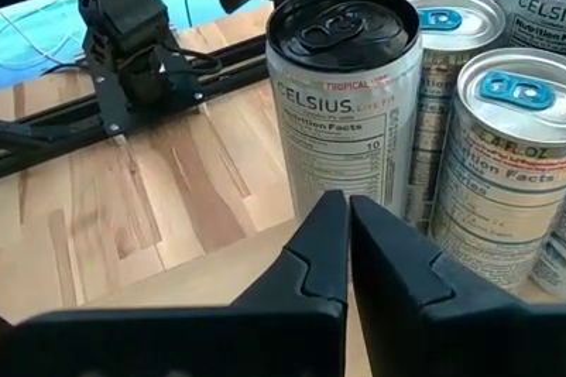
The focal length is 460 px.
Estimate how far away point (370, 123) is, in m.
0.162
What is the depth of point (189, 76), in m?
0.592
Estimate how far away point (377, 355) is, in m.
0.078
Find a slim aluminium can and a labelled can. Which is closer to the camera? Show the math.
Slim aluminium can: pixel (463, 19), depth ≈ 19.4 cm
Labelled can: pixel (343, 38), depth ≈ 15.7 cm
Comparison: 15.7 < 19.4
Closer to the camera: labelled can
